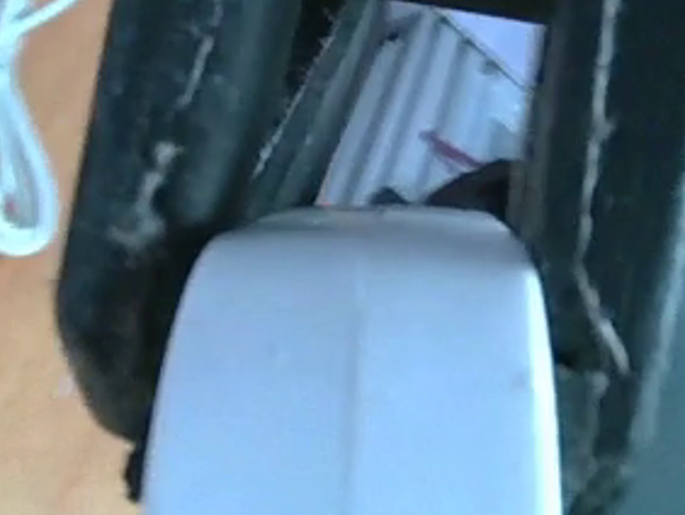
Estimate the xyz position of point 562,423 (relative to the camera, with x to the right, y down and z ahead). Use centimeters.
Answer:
(1.1, 0.8, 4.8)

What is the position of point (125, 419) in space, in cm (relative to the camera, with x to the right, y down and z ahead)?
(-1.1, 0.8, 5.1)

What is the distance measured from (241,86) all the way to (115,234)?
0.010 metres

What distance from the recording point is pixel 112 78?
1.92 inches

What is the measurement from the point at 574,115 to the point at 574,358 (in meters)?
0.012

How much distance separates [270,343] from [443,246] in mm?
11

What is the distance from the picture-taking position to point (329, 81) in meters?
0.080

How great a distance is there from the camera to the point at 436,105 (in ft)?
2.372

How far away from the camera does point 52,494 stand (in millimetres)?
427

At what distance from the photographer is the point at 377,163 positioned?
65.4 centimetres

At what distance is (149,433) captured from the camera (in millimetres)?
52

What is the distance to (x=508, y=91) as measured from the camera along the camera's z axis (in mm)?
797

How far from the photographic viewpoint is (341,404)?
0.149 ft

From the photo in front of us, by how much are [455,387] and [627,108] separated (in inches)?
0.64

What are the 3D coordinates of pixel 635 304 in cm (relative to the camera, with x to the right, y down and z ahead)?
(1.4, 0.2, 4.5)

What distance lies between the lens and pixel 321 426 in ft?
0.148
